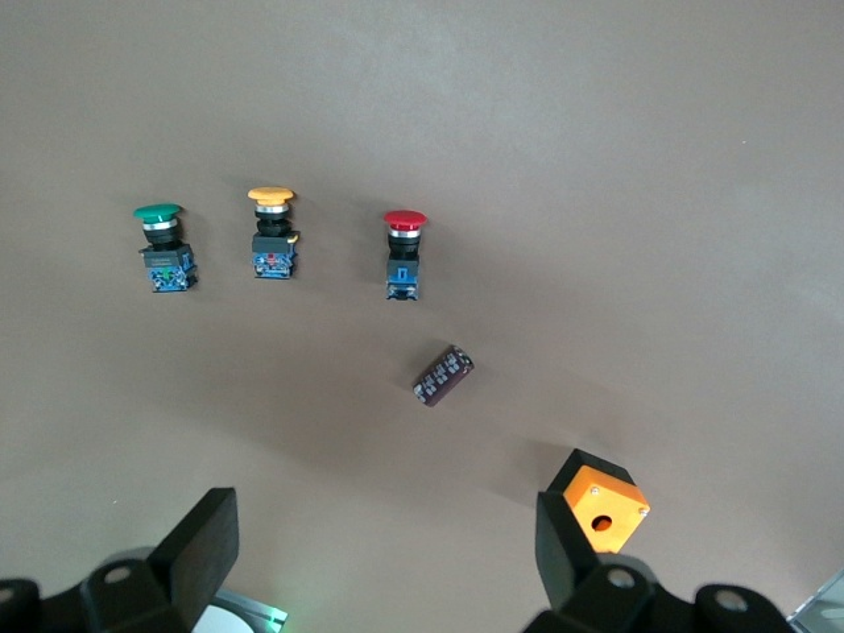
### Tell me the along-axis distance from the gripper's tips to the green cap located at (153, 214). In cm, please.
30.6 centimeters

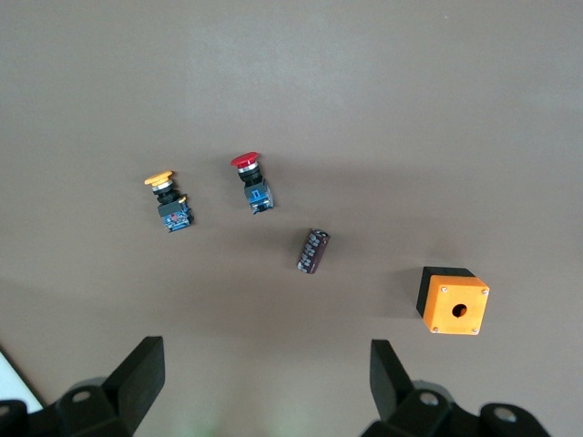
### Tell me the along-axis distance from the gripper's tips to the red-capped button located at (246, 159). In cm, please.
31.0 centimeters

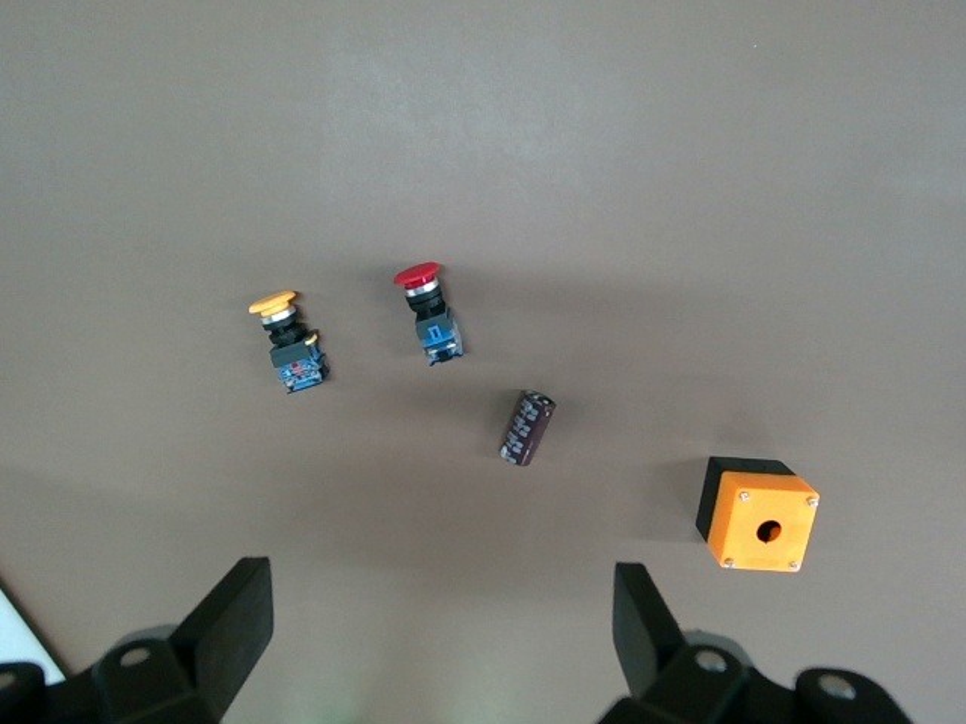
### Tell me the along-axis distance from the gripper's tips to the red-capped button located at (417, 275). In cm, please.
30.9 centimeters

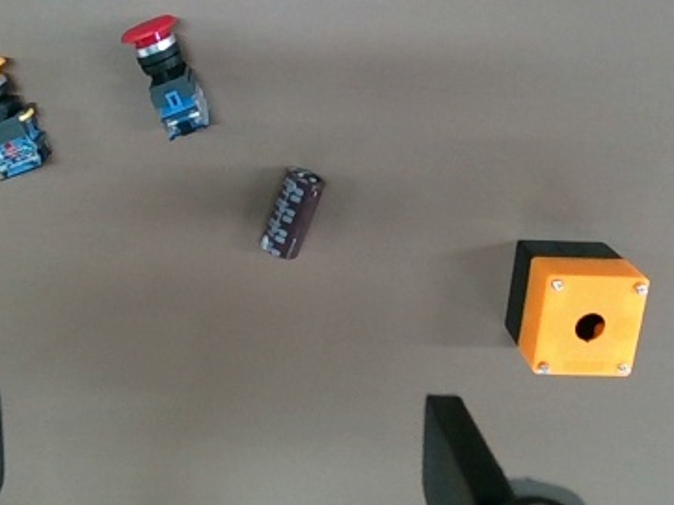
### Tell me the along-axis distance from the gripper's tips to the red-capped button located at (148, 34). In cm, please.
31.8 centimeters

